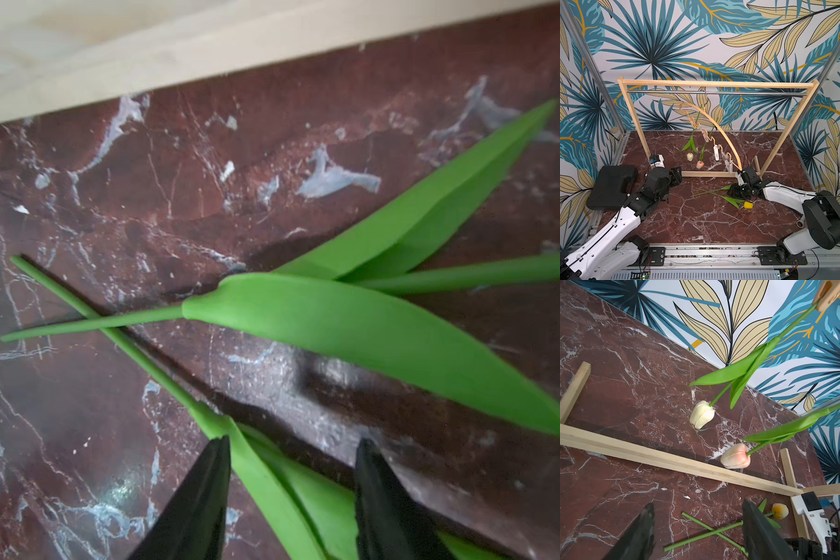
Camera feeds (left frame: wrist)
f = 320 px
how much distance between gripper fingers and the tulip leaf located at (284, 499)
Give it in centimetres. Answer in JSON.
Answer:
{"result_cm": 2.5}
